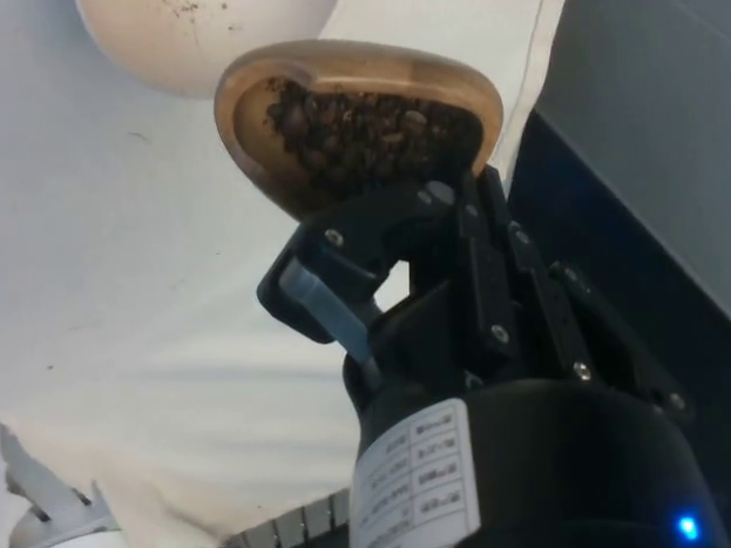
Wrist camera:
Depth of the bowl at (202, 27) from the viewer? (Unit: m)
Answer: 0.366 metres
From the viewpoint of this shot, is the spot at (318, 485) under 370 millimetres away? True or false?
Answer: false
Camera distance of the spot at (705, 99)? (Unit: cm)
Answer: 114.6 centimetres
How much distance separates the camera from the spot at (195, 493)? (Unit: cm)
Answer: 76.0 centimetres
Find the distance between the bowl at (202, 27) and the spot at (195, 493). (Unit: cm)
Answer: 54.2 centimetres
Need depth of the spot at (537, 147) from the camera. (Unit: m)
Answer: 1.536 metres
